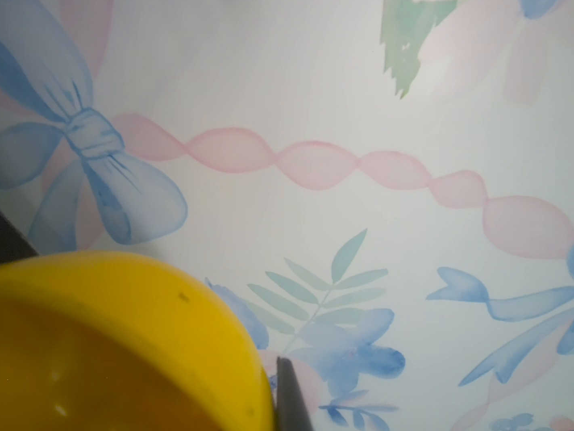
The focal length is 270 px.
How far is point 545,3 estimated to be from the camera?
15.5cm

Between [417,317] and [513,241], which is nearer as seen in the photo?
[513,241]

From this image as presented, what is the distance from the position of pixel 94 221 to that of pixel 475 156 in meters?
0.258

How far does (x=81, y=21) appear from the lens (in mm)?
131

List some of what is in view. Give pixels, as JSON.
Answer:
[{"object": "yellow bowl", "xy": [65, 356]}]

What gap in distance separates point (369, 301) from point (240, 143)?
162mm

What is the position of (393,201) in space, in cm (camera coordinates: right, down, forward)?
(7.3, -0.9, 19.6)

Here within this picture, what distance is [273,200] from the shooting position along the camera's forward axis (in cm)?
18.5

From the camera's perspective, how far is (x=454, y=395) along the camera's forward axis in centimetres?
30.2

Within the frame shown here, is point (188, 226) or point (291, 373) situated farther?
point (188, 226)

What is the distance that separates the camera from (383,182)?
0.188m

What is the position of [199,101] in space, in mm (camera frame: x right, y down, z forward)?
(-51, -61, 154)

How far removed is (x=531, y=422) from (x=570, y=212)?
0.266m

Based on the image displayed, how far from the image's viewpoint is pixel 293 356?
0.837ft

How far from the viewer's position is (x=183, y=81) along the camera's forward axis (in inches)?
5.84

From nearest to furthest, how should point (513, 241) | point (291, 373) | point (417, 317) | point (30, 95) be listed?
point (291, 373)
point (30, 95)
point (513, 241)
point (417, 317)

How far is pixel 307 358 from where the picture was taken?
25.8cm

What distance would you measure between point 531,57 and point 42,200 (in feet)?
1.000
